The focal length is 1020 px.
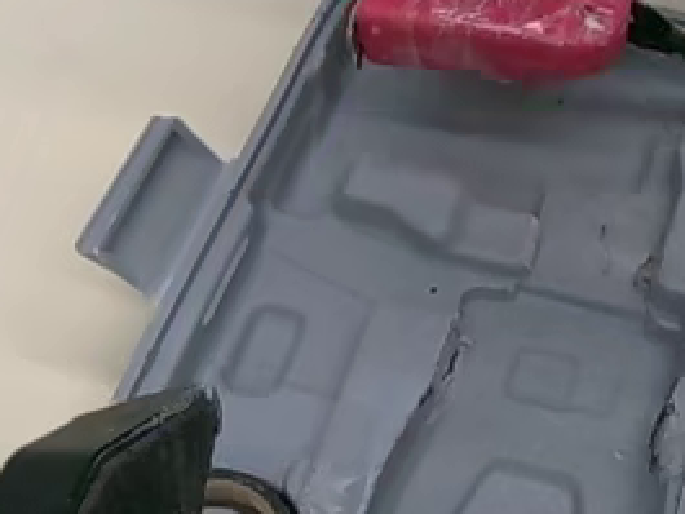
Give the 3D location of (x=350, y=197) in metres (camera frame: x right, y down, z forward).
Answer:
(0.002, -0.014, 0.247)

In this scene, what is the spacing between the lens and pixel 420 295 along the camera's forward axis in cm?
23.6

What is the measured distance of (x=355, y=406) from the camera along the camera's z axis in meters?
0.22

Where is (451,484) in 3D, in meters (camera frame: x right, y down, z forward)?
(0.023, 0.048, 0.210)

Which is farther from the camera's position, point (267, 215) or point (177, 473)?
point (267, 215)

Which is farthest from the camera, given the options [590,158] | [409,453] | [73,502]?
[590,158]

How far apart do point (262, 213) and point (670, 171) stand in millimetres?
100

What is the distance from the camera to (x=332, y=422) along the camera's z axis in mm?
214

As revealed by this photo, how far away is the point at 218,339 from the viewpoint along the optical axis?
0.23 meters

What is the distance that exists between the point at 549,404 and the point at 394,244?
0.06 metres

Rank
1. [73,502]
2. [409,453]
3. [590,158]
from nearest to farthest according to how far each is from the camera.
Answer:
[73,502], [409,453], [590,158]

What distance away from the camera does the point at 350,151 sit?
0.871 ft

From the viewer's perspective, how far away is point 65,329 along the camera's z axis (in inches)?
9.97

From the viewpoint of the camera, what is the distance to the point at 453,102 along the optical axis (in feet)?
0.89

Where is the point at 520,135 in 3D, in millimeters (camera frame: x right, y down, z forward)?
(46, -31, 261)

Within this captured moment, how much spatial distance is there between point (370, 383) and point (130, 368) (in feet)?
0.17

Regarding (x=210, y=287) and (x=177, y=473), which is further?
(x=210, y=287)

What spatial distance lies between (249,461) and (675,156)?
0.12m

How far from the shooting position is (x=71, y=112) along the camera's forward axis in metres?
0.29

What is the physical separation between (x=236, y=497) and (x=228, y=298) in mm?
49

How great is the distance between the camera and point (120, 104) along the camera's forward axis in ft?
0.96

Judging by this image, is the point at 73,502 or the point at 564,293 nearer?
the point at 73,502
